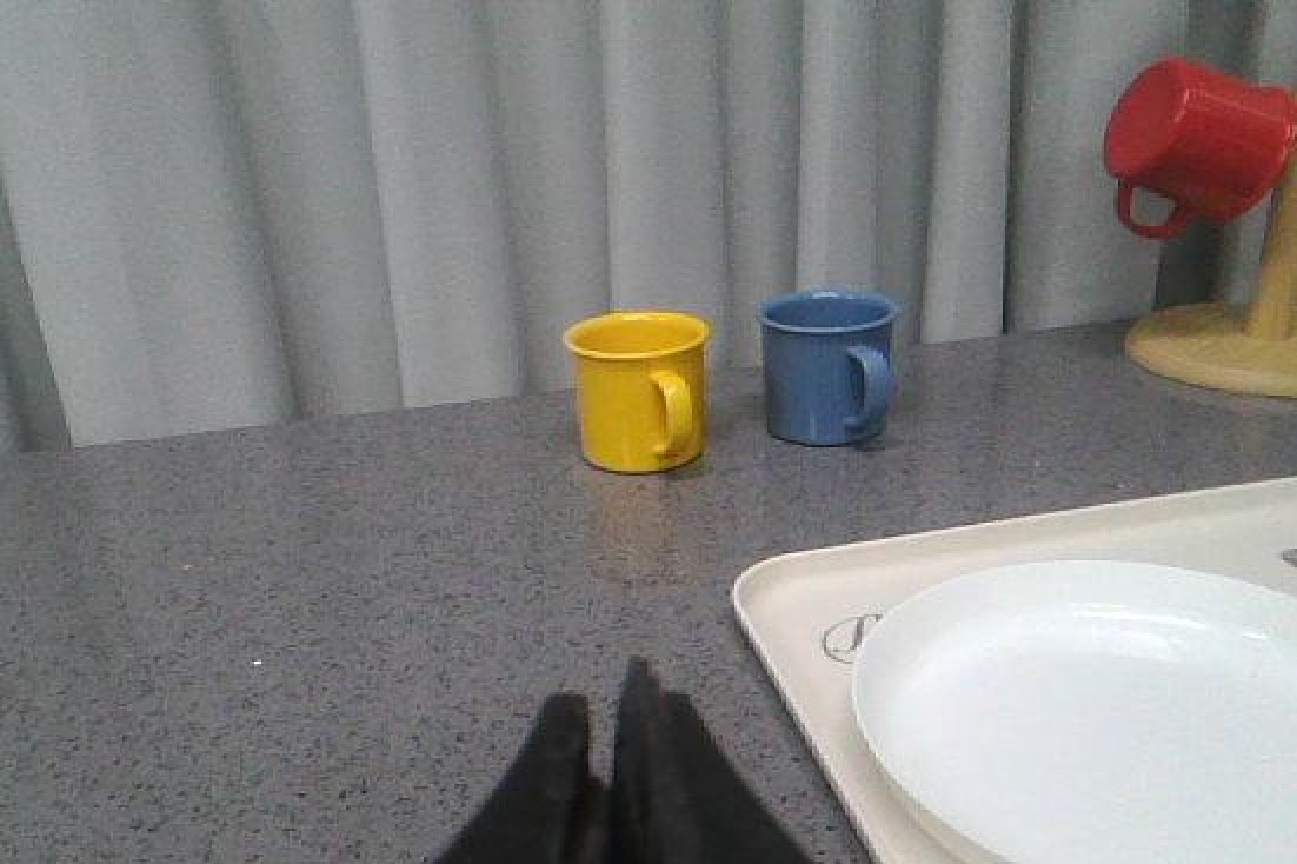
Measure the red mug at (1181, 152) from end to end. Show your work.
Real span ≈ 9.3 cm
Opposite edges: (1106, 130), (1276, 180)
Apparent span = √((1276 - 1106)² + (180 - 130)²) = 177 px
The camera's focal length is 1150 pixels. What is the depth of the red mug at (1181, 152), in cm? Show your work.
Distance = focal length · real span / apparent span = 1150 · 9.3 / 177 = 60.4 cm
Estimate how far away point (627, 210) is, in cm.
71.0
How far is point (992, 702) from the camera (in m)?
0.405
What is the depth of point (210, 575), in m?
0.540
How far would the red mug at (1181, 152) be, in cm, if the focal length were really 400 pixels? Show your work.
Distance = focal length · real span / apparent span = 400 · 9.3 / 177 = 21.0 cm
